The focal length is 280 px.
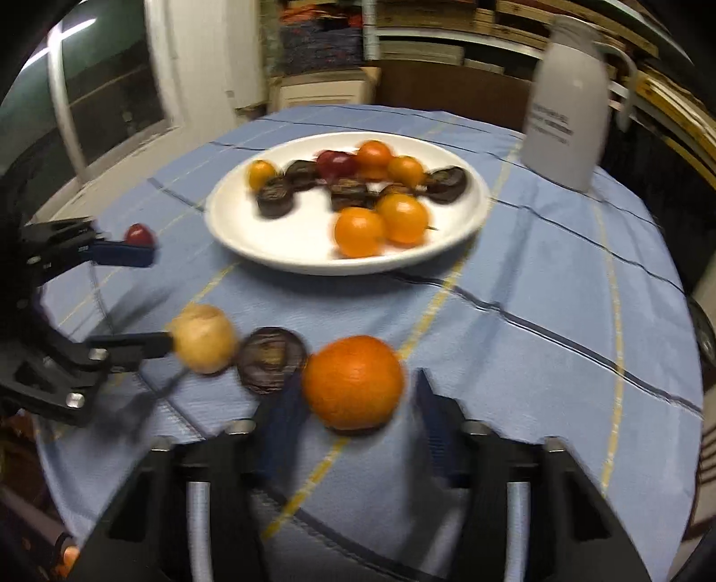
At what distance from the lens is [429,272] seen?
192 millimetres

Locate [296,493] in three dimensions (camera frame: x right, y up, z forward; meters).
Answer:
(-0.031, -0.089, 0.106)

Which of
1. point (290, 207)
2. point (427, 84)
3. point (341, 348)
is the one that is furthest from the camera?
point (427, 84)

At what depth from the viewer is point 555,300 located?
0.174 m

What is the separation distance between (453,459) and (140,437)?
0.567 feet

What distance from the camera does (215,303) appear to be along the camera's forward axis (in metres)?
0.183

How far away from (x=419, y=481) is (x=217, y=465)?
3.66 inches

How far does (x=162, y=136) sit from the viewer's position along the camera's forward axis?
0.883 metres

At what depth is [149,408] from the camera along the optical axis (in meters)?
0.128

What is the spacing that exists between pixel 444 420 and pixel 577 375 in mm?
123

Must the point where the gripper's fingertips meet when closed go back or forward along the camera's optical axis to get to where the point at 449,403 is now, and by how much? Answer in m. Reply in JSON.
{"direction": "back", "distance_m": 0.034}

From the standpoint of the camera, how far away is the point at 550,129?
0.880 feet

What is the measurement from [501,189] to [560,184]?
0.145m

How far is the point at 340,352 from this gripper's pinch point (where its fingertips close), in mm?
25

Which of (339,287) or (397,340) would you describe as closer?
(397,340)

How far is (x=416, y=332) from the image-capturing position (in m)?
0.161

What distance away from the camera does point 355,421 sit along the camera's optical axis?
0.349 feet

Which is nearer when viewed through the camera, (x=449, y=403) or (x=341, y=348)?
(x=449, y=403)

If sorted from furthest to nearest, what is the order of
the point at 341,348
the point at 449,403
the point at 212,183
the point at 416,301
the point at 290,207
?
the point at 212,183 → the point at 290,207 → the point at 416,301 → the point at 341,348 → the point at 449,403

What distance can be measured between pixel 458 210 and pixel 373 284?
113 mm

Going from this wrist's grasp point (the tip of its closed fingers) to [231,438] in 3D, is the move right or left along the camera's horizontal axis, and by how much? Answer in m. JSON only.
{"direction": "left", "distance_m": 0.040}

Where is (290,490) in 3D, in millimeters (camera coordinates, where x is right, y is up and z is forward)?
(-33, -89, 107)

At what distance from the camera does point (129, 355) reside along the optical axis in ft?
0.330

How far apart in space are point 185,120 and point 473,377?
61.19 inches

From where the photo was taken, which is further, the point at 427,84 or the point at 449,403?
the point at 427,84

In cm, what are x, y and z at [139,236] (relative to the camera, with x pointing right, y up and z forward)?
(-22.5, 7.0, 20.8)

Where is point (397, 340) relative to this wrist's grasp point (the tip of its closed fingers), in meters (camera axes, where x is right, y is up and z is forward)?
(0.020, 0.016, 0.029)
